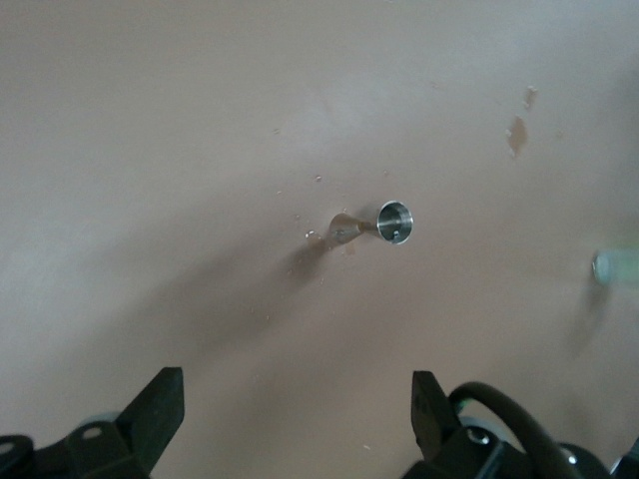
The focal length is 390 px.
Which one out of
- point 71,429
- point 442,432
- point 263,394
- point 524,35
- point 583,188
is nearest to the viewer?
point 442,432

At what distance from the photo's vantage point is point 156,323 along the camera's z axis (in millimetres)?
426

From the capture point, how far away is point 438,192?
616 mm

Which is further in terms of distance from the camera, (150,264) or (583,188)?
(583,188)

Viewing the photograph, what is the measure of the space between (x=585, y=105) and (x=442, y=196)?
460 millimetres

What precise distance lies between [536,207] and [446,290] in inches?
10.76

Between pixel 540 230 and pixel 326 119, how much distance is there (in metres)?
0.481

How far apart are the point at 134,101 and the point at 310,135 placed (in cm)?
21.2

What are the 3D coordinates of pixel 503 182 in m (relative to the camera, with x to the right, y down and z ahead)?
(0.323, -0.110, 0.687)

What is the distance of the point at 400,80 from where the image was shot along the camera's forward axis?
584 mm

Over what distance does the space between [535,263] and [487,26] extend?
43.7cm

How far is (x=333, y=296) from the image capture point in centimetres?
52.7

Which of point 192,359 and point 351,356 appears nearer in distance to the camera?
point 192,359

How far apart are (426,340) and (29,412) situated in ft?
1.645

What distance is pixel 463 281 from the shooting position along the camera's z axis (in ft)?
2.093

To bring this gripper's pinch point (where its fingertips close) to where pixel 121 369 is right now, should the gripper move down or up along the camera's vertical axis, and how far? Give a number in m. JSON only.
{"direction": "down", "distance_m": 0.072}

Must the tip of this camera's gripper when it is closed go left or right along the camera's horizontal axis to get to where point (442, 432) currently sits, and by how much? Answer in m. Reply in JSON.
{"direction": "right", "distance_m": 0.046}

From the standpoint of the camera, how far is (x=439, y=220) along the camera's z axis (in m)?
0.617

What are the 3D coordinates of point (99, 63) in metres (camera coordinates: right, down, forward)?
(-0.234, -0.190, 0.402)

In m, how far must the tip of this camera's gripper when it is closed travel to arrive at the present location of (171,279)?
0.314

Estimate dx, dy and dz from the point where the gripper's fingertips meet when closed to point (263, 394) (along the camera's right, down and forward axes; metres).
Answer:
(-0.064, 0.125, 0.316)

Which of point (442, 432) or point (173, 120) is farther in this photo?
point (173, 120)

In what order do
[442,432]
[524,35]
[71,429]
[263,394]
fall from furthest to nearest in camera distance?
1. [524,35]
2. [263,394]
3. [71,429]
4. [442,432]

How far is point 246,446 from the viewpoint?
18.47 inches

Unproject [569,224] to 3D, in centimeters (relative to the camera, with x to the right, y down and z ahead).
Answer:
(49.9, -4.0, 77.5)

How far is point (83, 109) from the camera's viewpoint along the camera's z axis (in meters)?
0.396

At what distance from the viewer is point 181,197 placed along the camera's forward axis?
43.9 cm
